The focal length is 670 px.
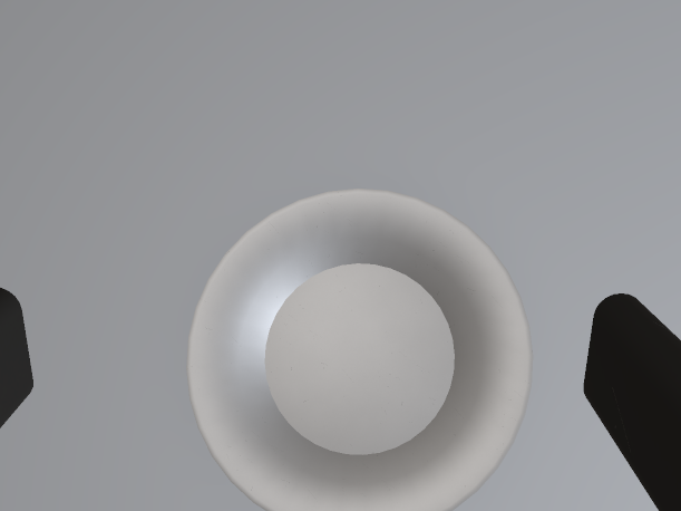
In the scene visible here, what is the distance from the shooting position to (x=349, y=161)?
386mm

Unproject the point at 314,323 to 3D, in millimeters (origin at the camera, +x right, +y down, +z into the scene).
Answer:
(-14, 38, 378)

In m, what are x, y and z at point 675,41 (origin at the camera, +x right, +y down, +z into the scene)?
(0.202, -0.128, 0.399)

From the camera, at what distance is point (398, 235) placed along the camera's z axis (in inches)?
14.76

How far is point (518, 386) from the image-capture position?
1.214 feet

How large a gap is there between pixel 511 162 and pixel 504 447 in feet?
0.534

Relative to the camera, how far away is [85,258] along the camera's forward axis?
377 millimetres

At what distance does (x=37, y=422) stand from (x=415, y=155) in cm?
26.0

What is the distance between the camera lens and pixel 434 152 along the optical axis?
0.389 metres

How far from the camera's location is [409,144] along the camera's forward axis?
0.389 metres

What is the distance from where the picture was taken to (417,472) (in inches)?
14.65

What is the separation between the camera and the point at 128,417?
376 millimetres
